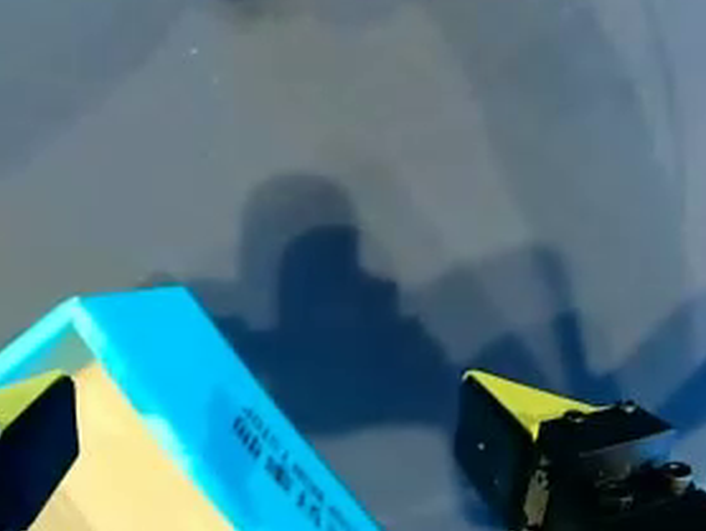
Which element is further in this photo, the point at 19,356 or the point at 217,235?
the point at 217,235

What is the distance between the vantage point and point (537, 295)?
333 millimetres

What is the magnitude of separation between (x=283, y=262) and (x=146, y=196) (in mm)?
97

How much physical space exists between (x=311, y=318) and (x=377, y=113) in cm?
13.3

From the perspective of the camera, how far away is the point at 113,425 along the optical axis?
1.036 ft

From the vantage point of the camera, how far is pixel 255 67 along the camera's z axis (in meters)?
0.32

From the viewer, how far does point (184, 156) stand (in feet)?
1.05

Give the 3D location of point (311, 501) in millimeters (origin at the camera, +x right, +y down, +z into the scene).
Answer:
(-17, 121, 256)

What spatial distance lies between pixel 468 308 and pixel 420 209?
6.9cm

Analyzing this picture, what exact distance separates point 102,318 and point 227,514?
0.09 meters

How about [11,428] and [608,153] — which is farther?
[608,153]

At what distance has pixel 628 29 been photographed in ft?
1.10

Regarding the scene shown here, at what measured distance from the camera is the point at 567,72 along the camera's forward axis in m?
0.33

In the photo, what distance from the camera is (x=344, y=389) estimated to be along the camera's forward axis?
1.072 feet

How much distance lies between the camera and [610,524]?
65mm

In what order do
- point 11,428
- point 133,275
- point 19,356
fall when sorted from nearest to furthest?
point 11,428 < point 19,356 < point 133,275

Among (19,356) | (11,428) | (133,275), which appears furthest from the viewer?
(133,275)

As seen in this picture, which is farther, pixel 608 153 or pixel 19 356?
pixel 608 153

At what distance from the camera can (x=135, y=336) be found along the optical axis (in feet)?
0.68

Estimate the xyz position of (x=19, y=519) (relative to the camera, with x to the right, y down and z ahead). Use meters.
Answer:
(-0.053, 0.046, 0.071)

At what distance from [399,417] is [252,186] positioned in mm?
171

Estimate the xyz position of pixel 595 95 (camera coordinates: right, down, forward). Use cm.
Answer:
(17.3, -11.0, 33.4)

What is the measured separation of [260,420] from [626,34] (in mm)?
358
